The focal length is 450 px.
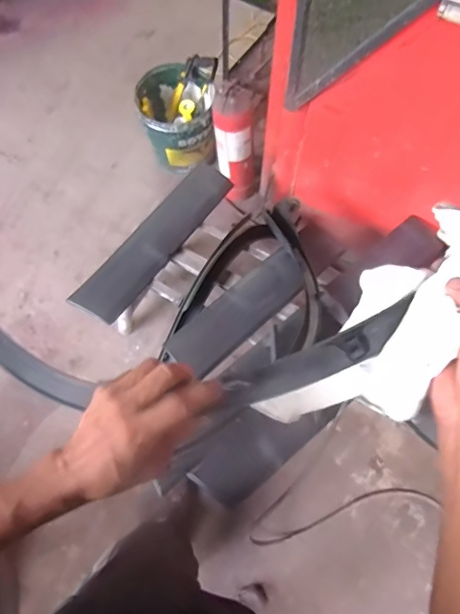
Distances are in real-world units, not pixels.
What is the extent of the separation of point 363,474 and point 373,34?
1.169 metres

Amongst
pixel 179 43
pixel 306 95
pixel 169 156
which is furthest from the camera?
pixel 179 43

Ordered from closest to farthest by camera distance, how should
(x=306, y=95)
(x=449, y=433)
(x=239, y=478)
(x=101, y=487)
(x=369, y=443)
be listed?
1. (x=449, y=433)
2. (x=101, y=487)
3. (x=239, y=478)
4. (x=306, y=95)
5. (x=369, y=443)

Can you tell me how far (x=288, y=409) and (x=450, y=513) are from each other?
228 mm

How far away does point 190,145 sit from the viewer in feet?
5.485

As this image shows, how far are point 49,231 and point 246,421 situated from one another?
1.130 metres

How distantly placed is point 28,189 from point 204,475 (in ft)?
4.472

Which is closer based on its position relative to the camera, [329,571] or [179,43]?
[329,571]

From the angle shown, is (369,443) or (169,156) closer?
(369,443)

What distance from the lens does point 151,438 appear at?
37.2 centimetres

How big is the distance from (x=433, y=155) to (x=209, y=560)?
125.1 cm

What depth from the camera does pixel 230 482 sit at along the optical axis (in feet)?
3.381

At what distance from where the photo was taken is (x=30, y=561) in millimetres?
1269

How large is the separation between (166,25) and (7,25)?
83.0 cm

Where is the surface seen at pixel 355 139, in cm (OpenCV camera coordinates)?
(34.5, -45.9, 124.2)

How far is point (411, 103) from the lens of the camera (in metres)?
1.095

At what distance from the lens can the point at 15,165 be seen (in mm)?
1842

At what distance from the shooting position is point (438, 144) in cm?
112.5

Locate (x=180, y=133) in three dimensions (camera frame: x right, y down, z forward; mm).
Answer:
(-175, -610, 1595)

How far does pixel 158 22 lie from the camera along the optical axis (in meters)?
2.121

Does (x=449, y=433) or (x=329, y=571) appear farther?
(x=329, y=571)

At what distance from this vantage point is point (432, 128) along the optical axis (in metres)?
1.110

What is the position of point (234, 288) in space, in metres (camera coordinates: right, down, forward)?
(0.011, -0.050, 1.239)
